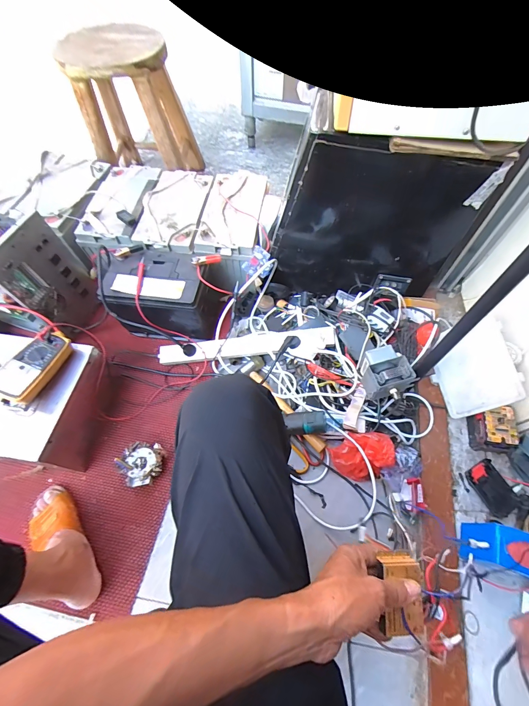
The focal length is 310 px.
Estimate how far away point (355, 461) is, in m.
0.695
